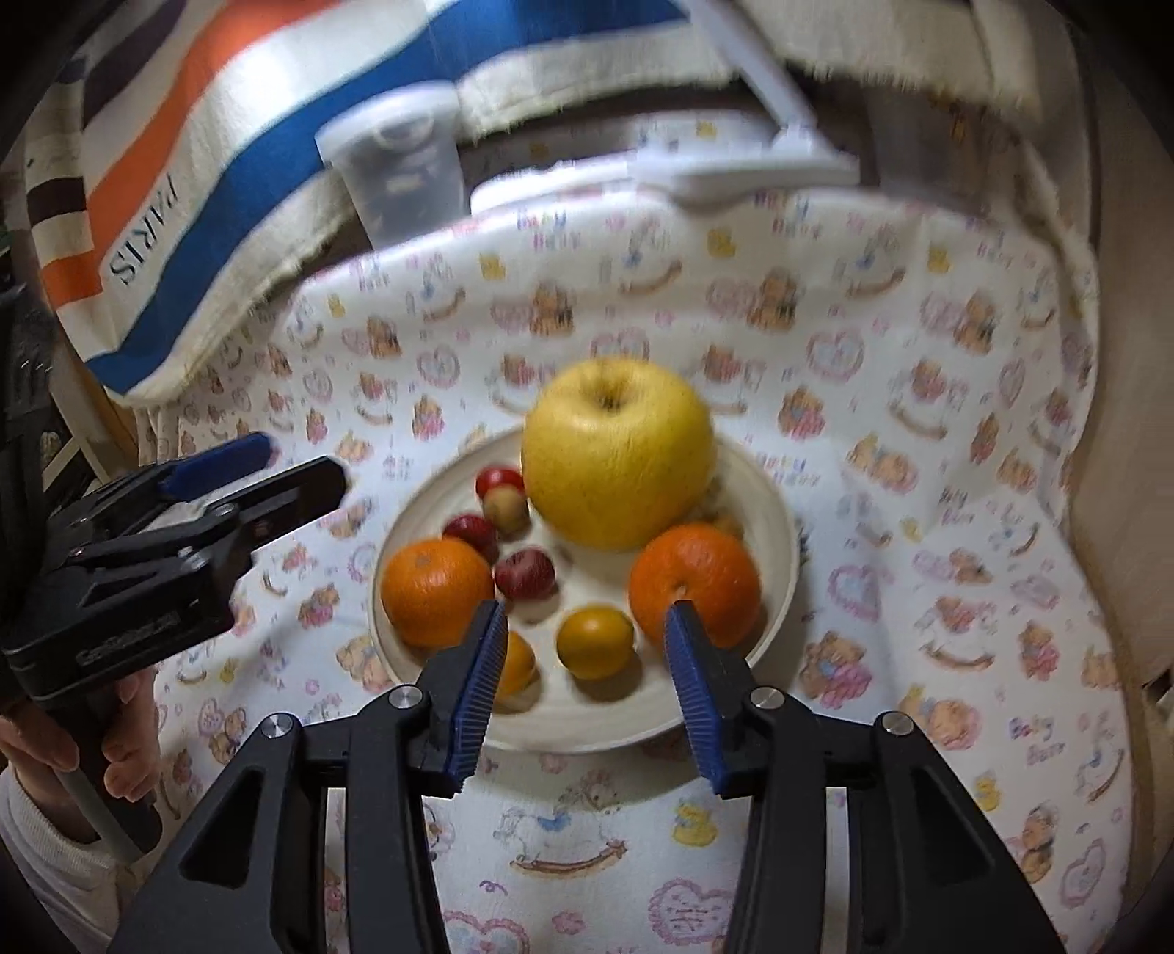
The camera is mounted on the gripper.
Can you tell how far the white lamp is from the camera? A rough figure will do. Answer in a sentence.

The picture puts the white lamp at a depth of 7 inches.

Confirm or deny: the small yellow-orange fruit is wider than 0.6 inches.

yes

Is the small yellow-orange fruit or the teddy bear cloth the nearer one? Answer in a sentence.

Between the small yellow-orange fruit and the teddy bear cloth, the one that comes first in depth is the small yellow-orange fruit.

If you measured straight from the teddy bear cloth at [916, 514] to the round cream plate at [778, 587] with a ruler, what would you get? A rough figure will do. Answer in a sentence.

The straight-line distance between the teddy bear cloth and the round cream plate is 6 inches.

